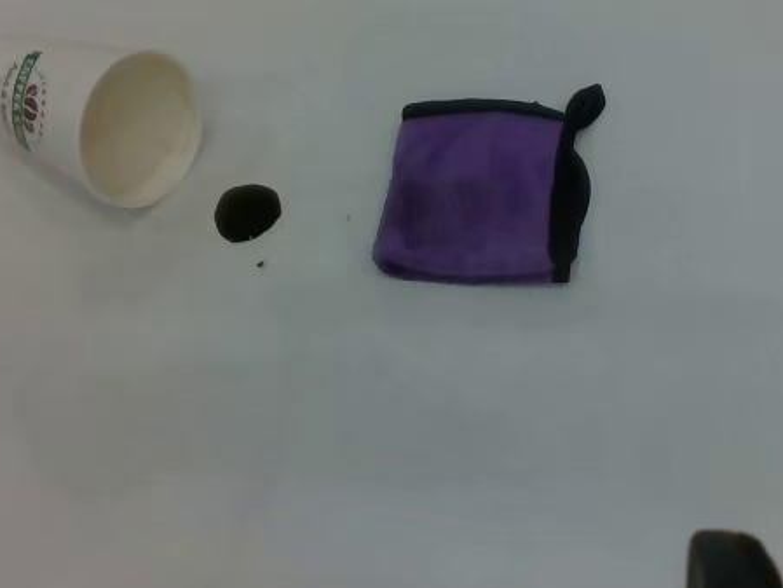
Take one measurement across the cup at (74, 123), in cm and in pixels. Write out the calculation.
Actual size: about 7.4 cm
Edges: (51, 165), (117, 50)
Size in pixels = sqrt((117 - 51)^2 + (165 - 50)^2) = 133 px
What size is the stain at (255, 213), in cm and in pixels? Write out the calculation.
Actual size: about 3.7 cm
Edges: (215, 213), (279, 213)
Size in pixels = 279 - 215 = 64 px
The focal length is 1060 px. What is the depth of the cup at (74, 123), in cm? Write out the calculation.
Depth = focal length * actual size / size in pixels = 1060 * 7.4 / 133 = 59.0 cm
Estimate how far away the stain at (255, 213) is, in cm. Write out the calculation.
Depth = focal length * actual size / size in pixels = 1060 * 3.7 / 64 = 61.3 cm
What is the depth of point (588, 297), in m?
0.565
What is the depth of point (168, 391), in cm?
55.1
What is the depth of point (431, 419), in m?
0.532
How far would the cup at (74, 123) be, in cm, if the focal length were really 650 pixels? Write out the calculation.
Depth = focal length * actual size / size in pixels = 650 * 7.4 / 133 = 36.2 cm
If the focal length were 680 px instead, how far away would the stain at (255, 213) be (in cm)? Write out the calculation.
Depth = focal length * actual size / size in pixels = 680 * 3.7 / 64 = 39.3 cm
